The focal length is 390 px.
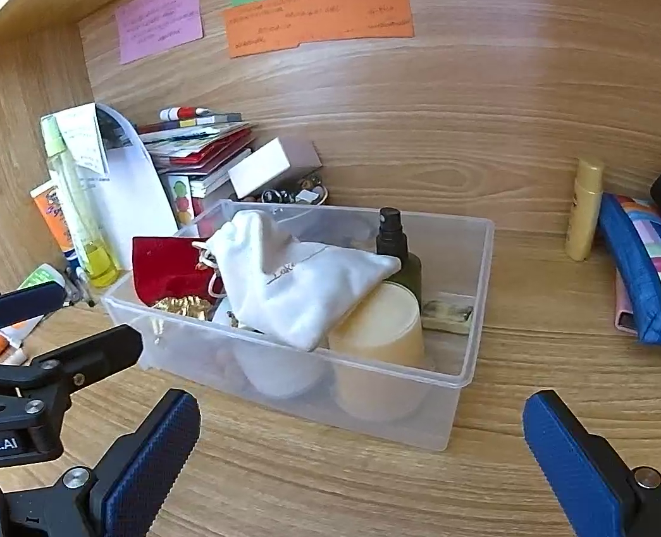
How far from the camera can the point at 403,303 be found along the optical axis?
21.7cm

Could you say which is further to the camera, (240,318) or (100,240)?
(100,240)

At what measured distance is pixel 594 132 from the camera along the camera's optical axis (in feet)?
1.002

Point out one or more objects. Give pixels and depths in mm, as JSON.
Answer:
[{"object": "white pouch", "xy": [303, 277], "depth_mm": 203}]

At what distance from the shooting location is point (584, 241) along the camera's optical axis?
318mm

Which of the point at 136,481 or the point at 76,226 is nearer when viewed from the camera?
the point at 136,481

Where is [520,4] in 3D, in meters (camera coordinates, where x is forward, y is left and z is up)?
(0.268, -0.169, 0.248)

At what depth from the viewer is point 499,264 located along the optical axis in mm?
354

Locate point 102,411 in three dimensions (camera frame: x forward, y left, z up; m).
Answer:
(0.264, 0.188, -0.113)

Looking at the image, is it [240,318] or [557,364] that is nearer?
[240,318]

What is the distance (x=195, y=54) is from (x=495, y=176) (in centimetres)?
37.6

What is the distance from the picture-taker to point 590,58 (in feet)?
0.880

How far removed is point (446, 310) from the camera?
11.43 inches

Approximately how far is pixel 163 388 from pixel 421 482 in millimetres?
206

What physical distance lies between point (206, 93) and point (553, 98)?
388 mm

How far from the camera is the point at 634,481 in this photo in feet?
0.177

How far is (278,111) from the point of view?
1.364 ft

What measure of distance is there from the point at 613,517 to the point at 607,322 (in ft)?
0.904
